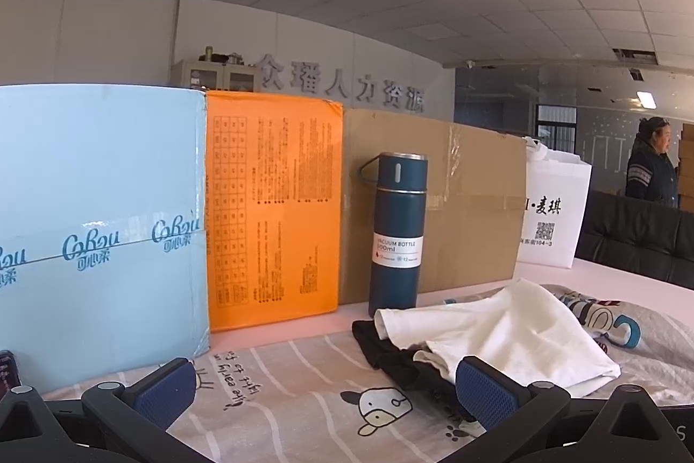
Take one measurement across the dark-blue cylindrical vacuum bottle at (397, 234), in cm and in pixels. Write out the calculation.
Actual size ~ 6.5 cm
Opposite edges: (374, 233), (423, 237)
Apparent size = sqrt((423 - 374)**2 + (237 - 233)**2) = 49 px
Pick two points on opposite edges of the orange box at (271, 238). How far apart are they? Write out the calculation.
Actual size ~ 29.0 cm
Opposite edges: (270, 322), (274, 94)
Apparent size = sqrt((274 - 270)**2 + (322 - 94)**2) = 228 px
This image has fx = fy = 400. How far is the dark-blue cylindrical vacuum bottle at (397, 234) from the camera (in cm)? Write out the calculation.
Distance = focal length * actual size / apparent size = 400 * 6.5 / 49 = 53.1 cm
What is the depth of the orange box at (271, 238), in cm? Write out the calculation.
Distance = focal length * actual size / apparent size = 400 * 29.0 / 228 = 50.9 cm
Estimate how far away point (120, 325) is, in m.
0.338
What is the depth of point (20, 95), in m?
0.224
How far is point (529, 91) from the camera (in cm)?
542.4
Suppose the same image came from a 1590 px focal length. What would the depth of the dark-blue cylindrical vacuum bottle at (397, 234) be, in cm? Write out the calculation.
Distance = focal length * actual size / apparent size = 1590 * 6.5 / 49 = 210.9 cm
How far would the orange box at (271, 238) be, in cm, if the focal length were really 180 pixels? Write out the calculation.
Distance = focal length * actual size / apparent size = 180 * 29.0 / 228 = 22.9 cm
